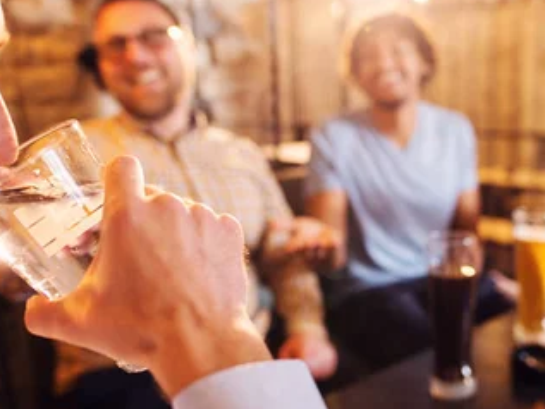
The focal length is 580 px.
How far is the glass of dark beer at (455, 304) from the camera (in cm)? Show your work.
Edge pixels: (455, 231), (455, 400)
True size ≈ 34.9 cm
Size in the image = 400 − 231 = 169 px
Depth = focal length × true size ÷ size in the image = 580 × 34.9 ÷ 169 = 119.8 cm
